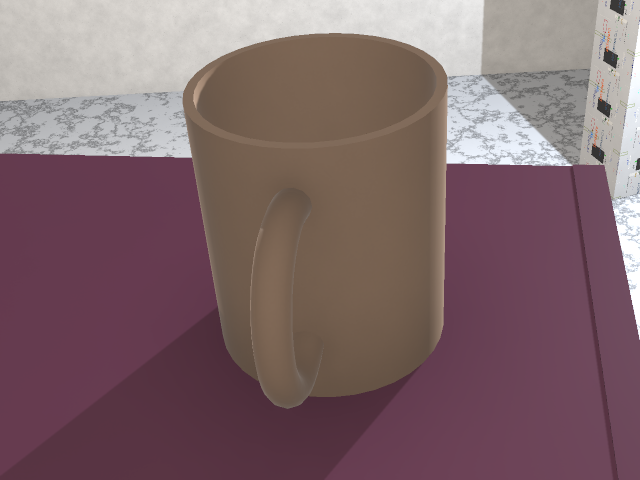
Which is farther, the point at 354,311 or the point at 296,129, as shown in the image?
the point at 296,129

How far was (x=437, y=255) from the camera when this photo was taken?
256mm

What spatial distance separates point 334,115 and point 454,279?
0.234 feet

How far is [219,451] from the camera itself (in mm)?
246

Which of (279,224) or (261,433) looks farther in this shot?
(261,433)

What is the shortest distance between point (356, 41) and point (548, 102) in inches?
126.42

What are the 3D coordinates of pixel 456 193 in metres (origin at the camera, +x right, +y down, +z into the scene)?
(0.055, -0.019, 0.349)

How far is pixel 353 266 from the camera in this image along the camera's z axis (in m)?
0.234

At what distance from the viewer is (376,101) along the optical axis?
0.276m

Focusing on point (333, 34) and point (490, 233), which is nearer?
point (333, 34)

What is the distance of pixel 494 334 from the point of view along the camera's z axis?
0.914 feet

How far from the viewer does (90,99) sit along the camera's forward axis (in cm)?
362.7

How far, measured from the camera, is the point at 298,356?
0.784 feet

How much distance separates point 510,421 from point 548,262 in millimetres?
78

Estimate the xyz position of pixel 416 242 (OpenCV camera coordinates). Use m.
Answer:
(0.027, 0.001, 0.241)

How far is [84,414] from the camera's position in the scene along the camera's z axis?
262mm

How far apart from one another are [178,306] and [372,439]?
0.298ft

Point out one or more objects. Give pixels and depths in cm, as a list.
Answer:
- mug [342,198]: 22.1 cm
